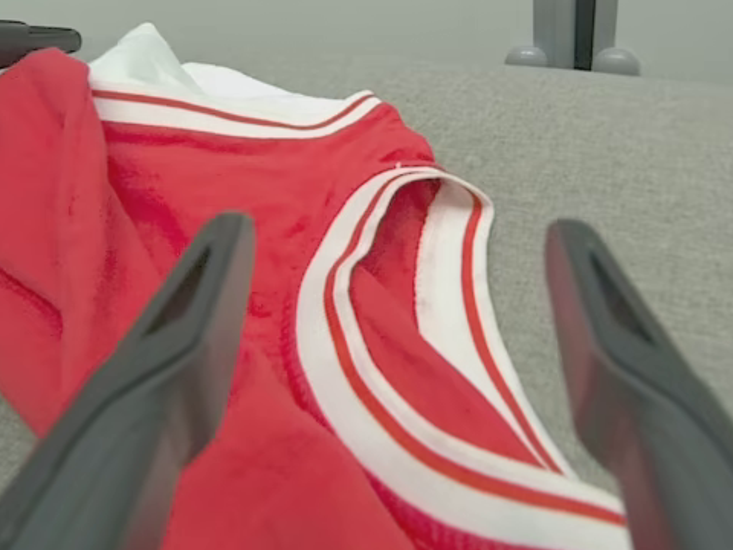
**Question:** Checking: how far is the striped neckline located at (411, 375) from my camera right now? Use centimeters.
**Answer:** 18.3cm.

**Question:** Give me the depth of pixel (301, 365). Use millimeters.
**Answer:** 189mm.

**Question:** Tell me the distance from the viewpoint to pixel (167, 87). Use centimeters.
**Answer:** 29.0cm.

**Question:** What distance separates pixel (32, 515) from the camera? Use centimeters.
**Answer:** 6.7cm.

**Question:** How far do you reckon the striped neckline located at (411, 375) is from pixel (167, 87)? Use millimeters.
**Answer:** 170mm.

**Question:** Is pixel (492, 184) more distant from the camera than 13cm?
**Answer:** Yep.

